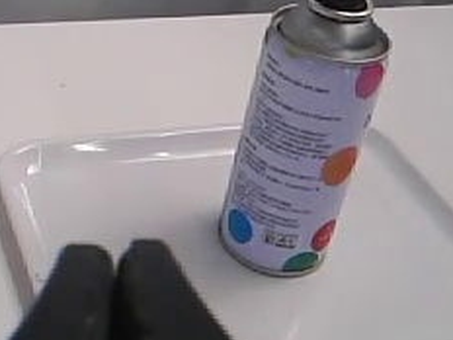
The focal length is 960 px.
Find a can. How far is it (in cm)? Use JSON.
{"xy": [305, 147], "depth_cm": 48.6}
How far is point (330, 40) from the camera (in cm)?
45.8
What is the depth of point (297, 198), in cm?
50.5
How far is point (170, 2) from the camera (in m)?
0.976
